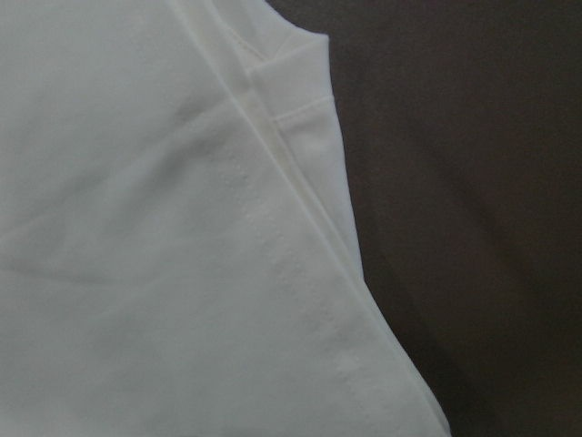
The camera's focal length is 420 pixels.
distance camera to the point at 123,159 (inches): 6.3
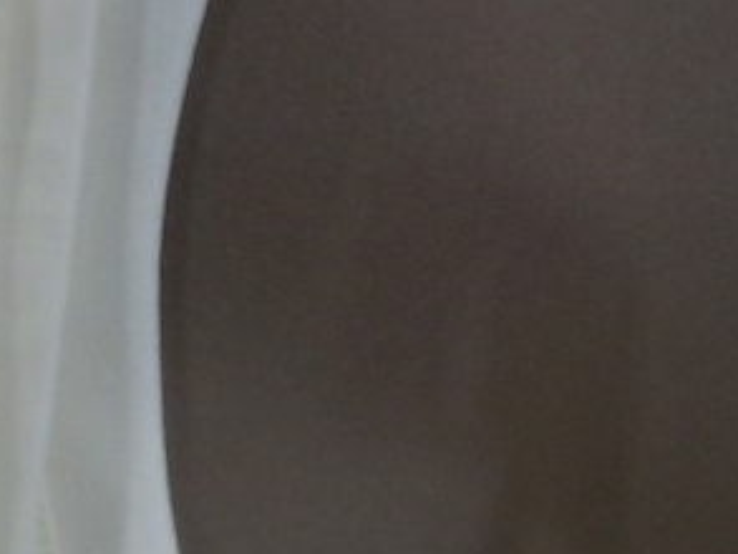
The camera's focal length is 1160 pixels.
distance camera to the point at 74,394 (inches): 7.3
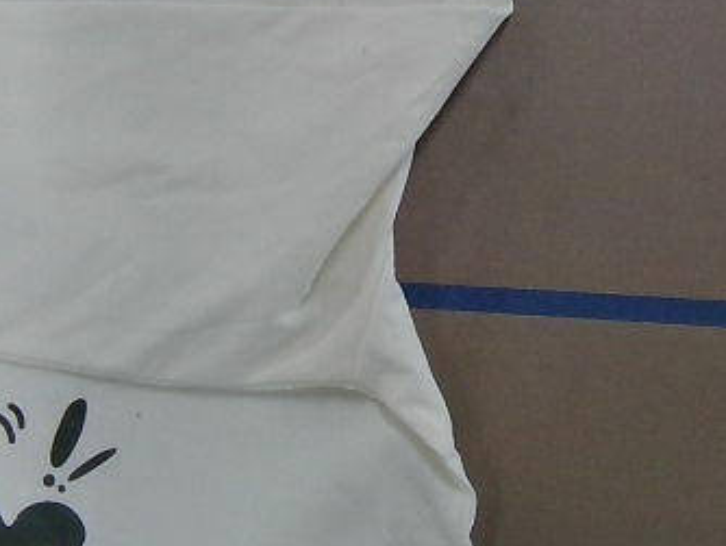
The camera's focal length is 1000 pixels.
distance camera to the point at 140,29 (inches): 16.0
